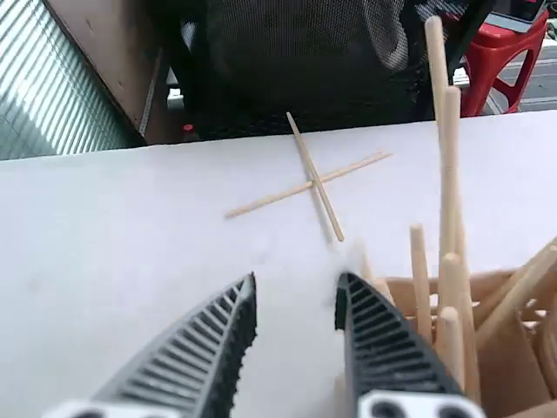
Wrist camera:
more remote of the spot at (x=372, y=360) and the spot at (x=489, y=141) = the spot at (x=489, y=141)
the spot at (x=392, y=269)/the spot at (x=296, y=190) closer to camera = the spot at (x=392, y=269)
camera-to-spot at (x=482, y=263) distance = 0.323 m
the spot at (x=94, y=279) depth value = 0.342 m
the spot at (x=99, y=224) depth (from camera) = 0.378 m
